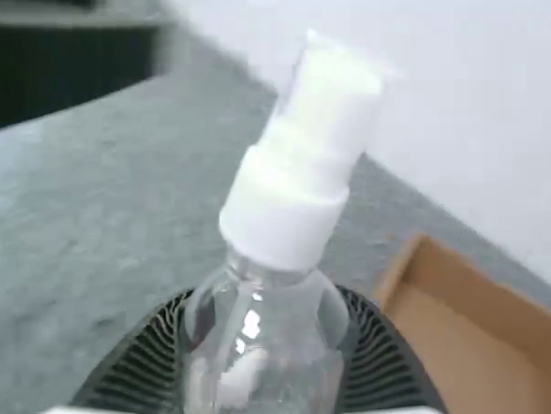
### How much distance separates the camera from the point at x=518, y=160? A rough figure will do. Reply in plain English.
The distance from the camera to the point at x=518, y=160 comes out to 40 centimetres.

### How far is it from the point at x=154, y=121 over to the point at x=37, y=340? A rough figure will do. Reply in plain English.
A straight line from the point at x=154, y=121 to the point at x=37, y=340 would be 25 centimetres long.

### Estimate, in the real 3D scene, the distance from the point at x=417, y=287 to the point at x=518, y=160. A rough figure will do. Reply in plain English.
The 3D distance between the point at x=417, y=287 and the point at x=518, y=160 comes to 17 centimetres.

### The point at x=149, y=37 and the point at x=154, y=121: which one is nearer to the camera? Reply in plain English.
Comparing the point at x=149, y=37 and the point at x=154, y=121, the smaller distance from the camera belongs to the point at x=149, y=37.

